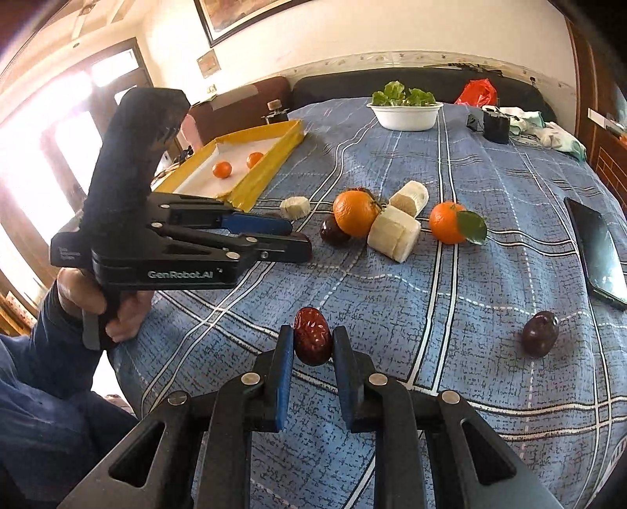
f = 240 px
Between the wrinkled red date near x=312, y=337 and point x=105, y=284, what's the distance (cm)? Round it.

11 cm.

How far does point x=294, y=231 sit from point x=334, y=442 (cm)? Round it.

19 cm.

Nearer to camera: the wrinkled red date near x=312, y=337, or point x=294, y=231?

The wrinkled red date near x=312, y=337.

Camera-to-point x=267, y=353 range (cm)? Round it.

10 cm.

Need depth of point x=105, y=284 from the camera. Use cm. Round it.

9 cm.

Of point x=428, y=151 and point x=334, y=442, is the latter farther from the camera?

No.

I'd like to know which is nearer the camera: point x=475, y=435 or point x=323, y=172.

Point x=475, y=435.

